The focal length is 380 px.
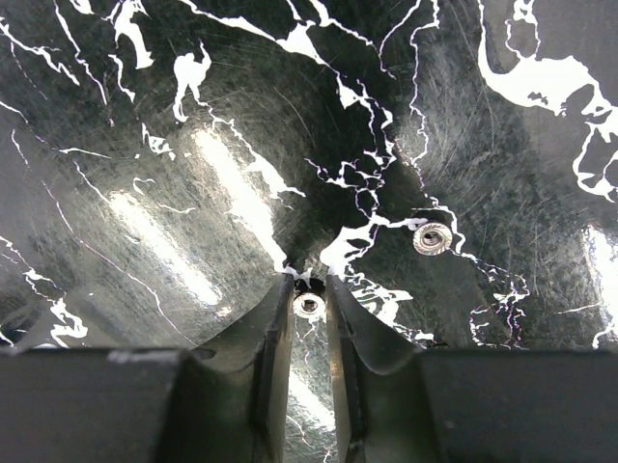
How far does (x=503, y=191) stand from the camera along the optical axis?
12.6 cm

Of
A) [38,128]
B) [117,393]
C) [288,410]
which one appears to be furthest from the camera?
[288,410]

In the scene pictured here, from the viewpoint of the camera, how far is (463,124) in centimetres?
11.6

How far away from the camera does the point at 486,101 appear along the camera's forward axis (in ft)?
0.366

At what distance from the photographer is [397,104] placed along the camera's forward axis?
11.4 centimetres

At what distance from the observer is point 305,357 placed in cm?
17.6

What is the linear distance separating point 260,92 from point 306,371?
0.128 meters

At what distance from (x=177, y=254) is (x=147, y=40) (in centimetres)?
7.6

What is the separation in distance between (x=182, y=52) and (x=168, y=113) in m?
0.019

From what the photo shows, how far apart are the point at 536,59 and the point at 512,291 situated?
85 millimetres

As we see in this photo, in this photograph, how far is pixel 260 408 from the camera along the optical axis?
86 millimetres

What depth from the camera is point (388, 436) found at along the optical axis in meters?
0.061

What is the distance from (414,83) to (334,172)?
0.119 ft

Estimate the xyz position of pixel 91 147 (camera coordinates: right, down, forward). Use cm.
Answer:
(-7.5, -3.0, 12.7)

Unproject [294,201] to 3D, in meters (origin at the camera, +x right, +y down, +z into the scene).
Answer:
(-0.006, -0.012, 0.133)

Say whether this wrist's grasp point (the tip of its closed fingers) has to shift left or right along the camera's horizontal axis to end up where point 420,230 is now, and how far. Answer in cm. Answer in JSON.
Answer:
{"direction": "right", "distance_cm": 3.9}

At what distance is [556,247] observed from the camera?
0.136 m

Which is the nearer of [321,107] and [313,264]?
[321,107]

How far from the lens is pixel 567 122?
11.3 centimetres

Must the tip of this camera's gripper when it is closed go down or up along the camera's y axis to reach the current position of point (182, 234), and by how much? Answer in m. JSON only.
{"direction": "up", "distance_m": 0.020}

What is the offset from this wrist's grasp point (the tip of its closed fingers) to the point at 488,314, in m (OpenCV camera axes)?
(0.074, 0.013, 0.006)

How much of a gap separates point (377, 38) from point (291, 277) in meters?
0.088

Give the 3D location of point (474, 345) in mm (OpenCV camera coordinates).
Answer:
(71, 48, 165)

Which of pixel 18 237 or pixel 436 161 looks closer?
pixel 436 161

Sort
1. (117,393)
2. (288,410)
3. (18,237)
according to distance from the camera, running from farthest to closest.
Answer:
(288,410), (18,237), (117,393)

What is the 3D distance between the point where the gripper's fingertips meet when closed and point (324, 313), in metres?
0.019

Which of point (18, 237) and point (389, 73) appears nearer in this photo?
point (389, 73)
